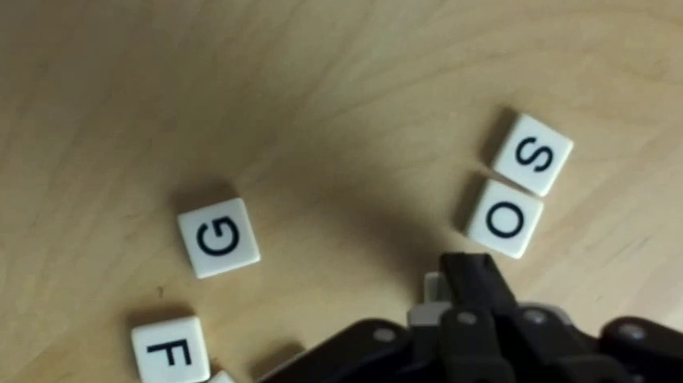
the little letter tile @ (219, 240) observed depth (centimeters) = 16.4
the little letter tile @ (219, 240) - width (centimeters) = 1.9
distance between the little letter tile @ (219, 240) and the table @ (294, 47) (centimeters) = 5.8
